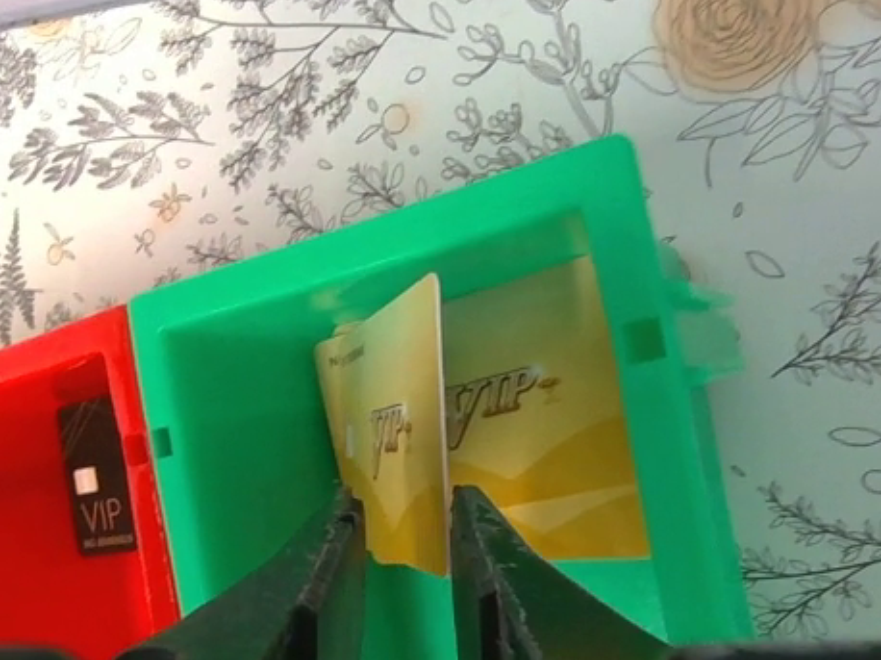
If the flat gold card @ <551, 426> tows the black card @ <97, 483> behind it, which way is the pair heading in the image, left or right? right
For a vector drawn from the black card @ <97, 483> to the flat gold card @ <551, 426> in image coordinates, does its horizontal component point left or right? right
